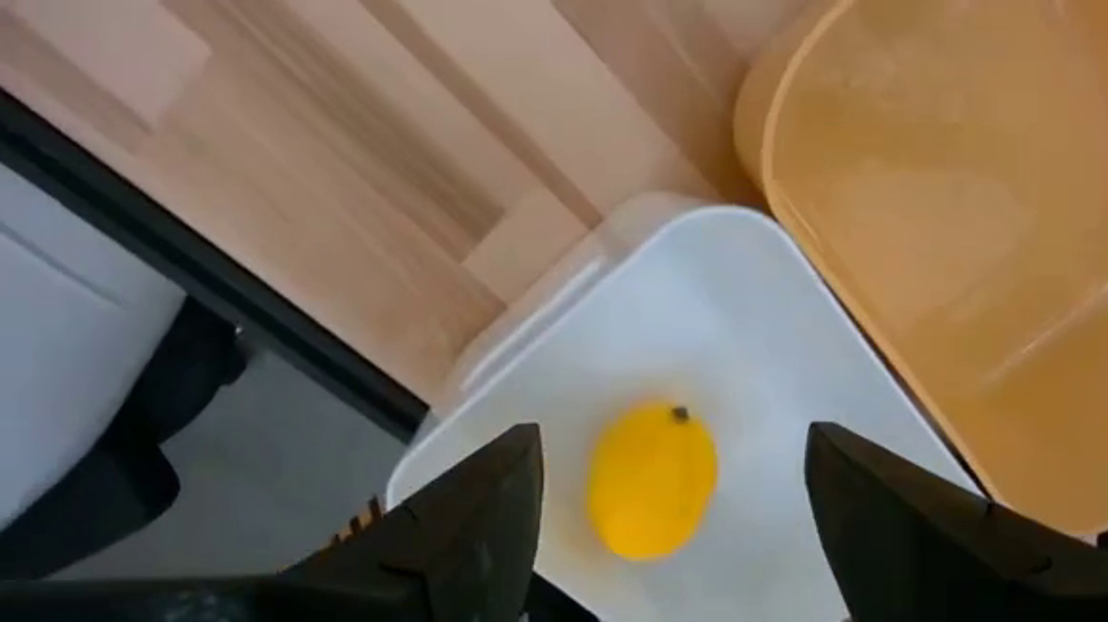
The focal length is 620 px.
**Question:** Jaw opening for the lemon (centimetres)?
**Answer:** 5.2 cm

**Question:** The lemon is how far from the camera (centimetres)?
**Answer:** 23.6 cm

